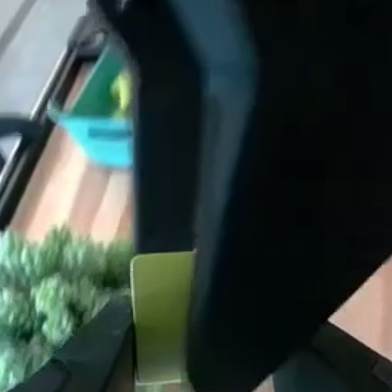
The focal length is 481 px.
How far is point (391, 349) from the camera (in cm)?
33.1
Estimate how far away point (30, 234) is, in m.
0.49
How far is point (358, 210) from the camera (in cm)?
6.5
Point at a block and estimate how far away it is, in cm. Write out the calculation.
Position in the image: (160, 317)
Opposite edges: (162, 253), (162, 383)
Apparent size = 383 - 253 = 130 px
Actual size ≈ 2.7 cm
Depth = focal length × actual size / apparent size = 481 × 2.7 / 130 = 10.0 cm
